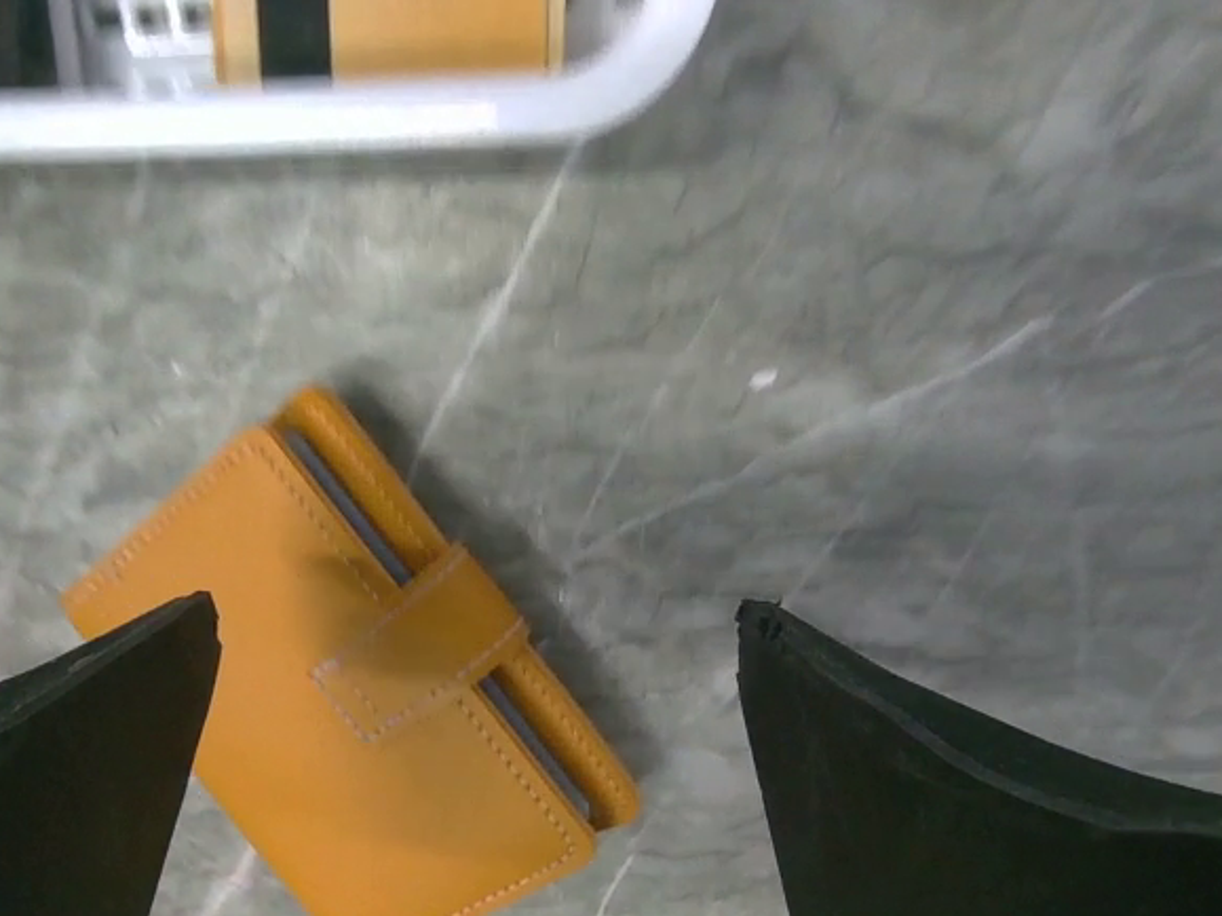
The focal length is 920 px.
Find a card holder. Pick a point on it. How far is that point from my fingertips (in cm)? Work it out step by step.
Where the fingertips would meet: pixel (468, 617), depth ≈ 14.9 cm
Card holder: pixel (378, 781), depth ≈ 18.0 cm
Ahead = object depth - fingertip depth = 18.0 - 14.9 = 3.1 cm
Right of the fingertips ≈ -1.9 cm
Down from the fingertips ≈ 3.6 cm
Distance = sqrt(ahead^2 + right^2 + down^2) = sqrt(3.1^2 + (-1.9)^2 + 3.6^2) = 5.1 cm
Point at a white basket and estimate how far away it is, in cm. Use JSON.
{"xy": [136, 106], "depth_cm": 13.3}
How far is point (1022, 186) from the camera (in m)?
0.15
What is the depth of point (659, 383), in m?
0.17
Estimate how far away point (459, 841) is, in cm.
17.9
